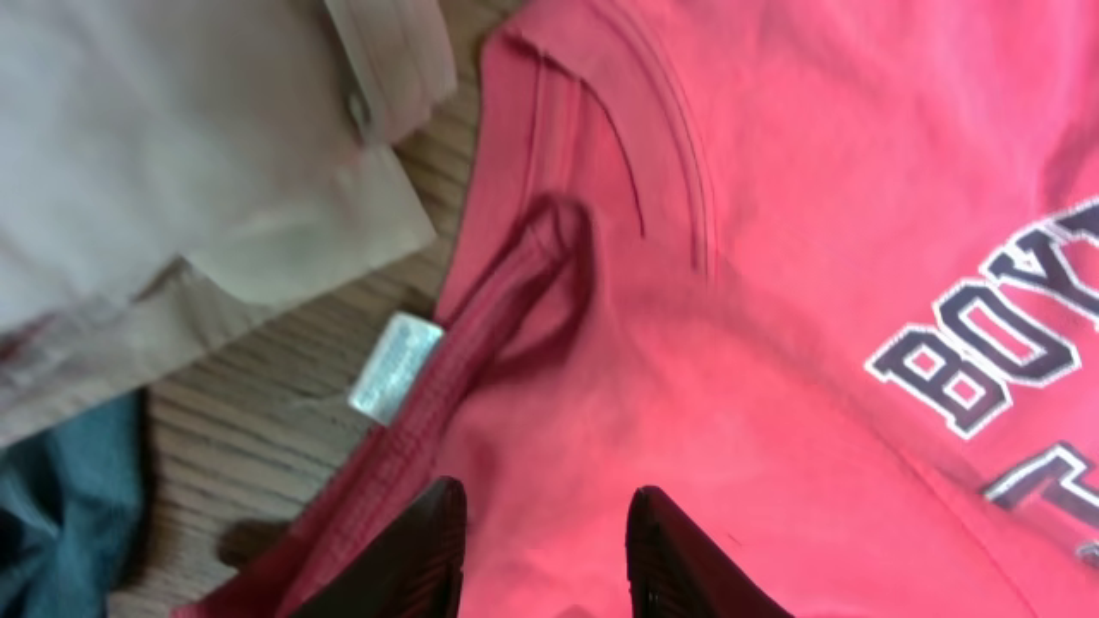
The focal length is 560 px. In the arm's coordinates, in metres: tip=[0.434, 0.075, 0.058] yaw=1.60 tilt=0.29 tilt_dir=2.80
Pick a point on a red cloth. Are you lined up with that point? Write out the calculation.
Red cloth: pixel (749, 335)
Spot straight below the gripper: (525, 392)
Offset right in the image ~ 0.066 m
Offset up in the image ~ 0.013 m
Image right, in the arm's axes = (cos(yaw), sin(yaw)) = (cos(1.60), sin(1.60)) = (-0.029, 1.000)
Image up, in the arm's axes = (-sin(yaw), cos(yaw)) = (-1.000, -0.029)
Move = offset right * image right + offset up * image up = 0.066 * (-0.029, 1.000) + 0.013 * (-1.000, -0.029) = (-0.015, 0.066) m
New position = tip + move = (0.434, 0.075) + (-0.015, 0.066) = (0.419, 0.141) m
Distance to move = sqrt((-0.015)**2 + 0.066**2) = 0.068 m
Lined up (within 0.02 m)? 0.068 >= 0.02, so no
